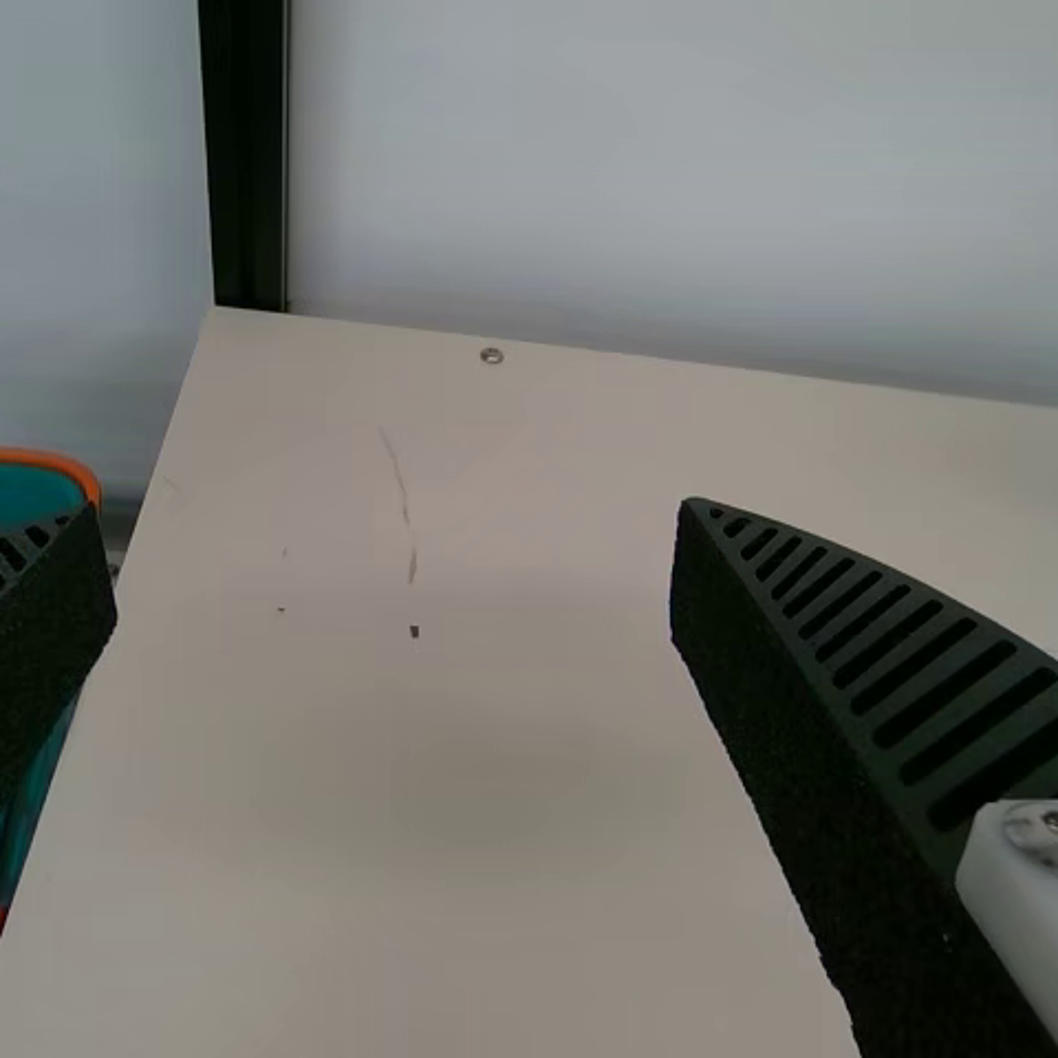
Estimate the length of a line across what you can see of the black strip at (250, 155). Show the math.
Actual size ≈ 4.0 cm
Edges: (208, 155), (285, 155)
Size in the image = 285 - 208 = 77 px
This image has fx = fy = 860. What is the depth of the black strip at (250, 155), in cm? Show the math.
Distance from the camera = focal length * actual size / size in the image = 860 * 4.0 / 77 = 44.7 cm
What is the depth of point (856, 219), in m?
0.525
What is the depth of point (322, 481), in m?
0.427
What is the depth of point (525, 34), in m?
0.449
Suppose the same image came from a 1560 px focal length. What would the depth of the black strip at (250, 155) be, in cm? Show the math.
Distance from the camera = focal length * actual size / size in the image = 1560 * 4.0 / 77 = 81.0 cm
